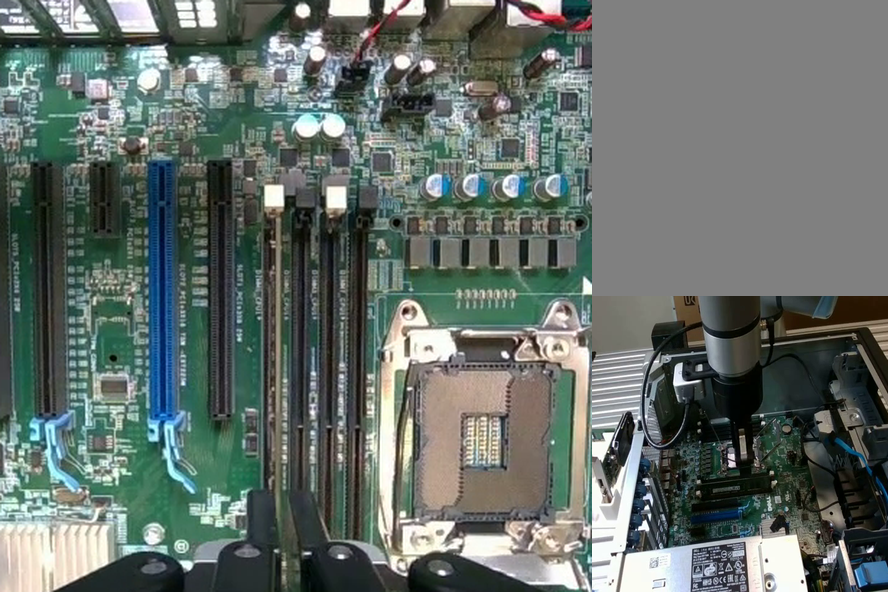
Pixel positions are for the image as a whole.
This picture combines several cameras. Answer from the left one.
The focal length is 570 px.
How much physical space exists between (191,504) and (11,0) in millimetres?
181

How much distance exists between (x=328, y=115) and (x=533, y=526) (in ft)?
0.553

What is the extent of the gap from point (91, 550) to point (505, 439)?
15.7cm

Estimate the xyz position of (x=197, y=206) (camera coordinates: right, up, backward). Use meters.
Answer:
(-0.036, 0.033, -0.204)

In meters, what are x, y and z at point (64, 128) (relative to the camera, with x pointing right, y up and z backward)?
(-0.084, 0.060, -0.197)

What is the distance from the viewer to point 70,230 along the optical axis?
199 millimetres

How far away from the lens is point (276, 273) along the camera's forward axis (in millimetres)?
200

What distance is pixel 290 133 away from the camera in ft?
0.673

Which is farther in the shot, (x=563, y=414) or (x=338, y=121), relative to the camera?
(x=563, y=414)

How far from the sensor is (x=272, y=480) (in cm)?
21.0

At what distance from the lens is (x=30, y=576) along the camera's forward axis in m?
0.197

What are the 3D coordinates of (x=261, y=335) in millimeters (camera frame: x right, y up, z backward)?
(-13, -14, -207)

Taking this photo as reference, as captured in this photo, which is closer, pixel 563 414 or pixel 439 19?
pixel 439 19

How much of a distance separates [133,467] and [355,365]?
0.296 ft

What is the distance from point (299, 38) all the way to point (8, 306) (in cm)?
14.3

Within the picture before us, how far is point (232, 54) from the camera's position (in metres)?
0.202

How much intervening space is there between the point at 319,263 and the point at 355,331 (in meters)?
0.028

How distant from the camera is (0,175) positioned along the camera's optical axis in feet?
0.627

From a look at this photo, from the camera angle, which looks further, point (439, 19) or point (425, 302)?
point (425, 302)

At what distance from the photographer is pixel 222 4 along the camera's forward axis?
17.3 cm

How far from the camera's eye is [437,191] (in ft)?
0.667
